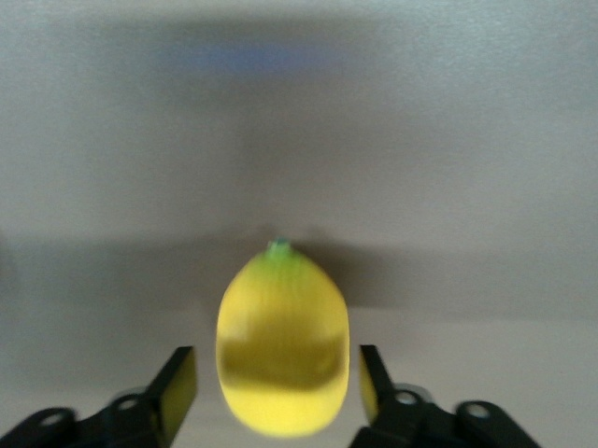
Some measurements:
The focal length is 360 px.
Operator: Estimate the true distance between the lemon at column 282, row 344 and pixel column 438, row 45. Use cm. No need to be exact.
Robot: 14 cm.
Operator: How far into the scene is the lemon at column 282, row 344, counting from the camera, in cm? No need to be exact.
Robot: 15 cm.
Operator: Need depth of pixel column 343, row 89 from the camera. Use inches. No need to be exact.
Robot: 6 in.
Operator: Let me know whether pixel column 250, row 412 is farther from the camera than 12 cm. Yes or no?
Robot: Yes.
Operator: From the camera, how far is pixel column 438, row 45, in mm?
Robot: 147 mm.
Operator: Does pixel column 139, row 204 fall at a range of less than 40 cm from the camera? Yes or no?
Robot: Yes.
